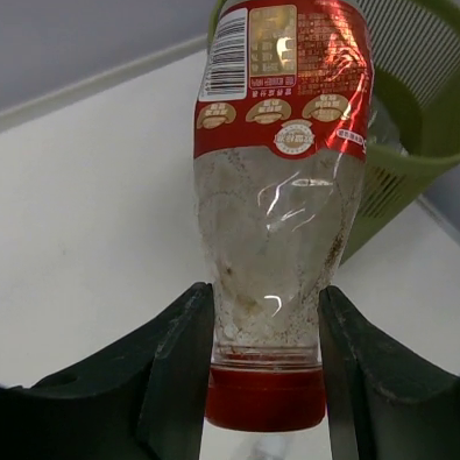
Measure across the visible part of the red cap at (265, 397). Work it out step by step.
Physical size ≈ 1.7 cm
Opposite edges: (265, 372), (265, 431)
Size in the image = 431 − 372 = 59 px
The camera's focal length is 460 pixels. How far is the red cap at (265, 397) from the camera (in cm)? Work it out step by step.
Depth = focal length × physical size / size in the image = 460 × 1.7 / 59 = 13.3 cm
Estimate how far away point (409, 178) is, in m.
0.349
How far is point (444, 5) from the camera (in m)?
0.449
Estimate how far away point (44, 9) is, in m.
0.544
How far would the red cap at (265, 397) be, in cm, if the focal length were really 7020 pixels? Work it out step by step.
Depth = focal length × physical size / size in the image = 7020 × 1.7 / 59 = 202.3 cm
